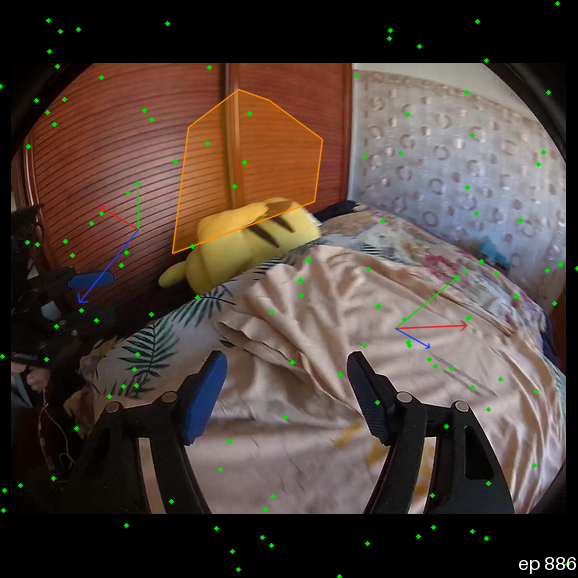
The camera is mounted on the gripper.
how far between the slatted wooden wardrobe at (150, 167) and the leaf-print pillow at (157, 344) 63.7 centimeters
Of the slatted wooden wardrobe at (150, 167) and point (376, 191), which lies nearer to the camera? the slatted wooden wardrobe at (150, 167)
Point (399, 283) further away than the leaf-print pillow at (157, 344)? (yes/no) yes
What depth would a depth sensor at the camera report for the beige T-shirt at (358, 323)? 20.9 centimeters
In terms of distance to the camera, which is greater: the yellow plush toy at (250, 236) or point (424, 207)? point (424, 207)
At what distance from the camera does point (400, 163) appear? 152.5 centimeters
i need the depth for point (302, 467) 11.0 centimeters
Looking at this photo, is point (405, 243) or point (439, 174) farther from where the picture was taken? point (439, 174)
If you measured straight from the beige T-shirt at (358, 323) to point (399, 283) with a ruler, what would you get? 10.3 centimeters
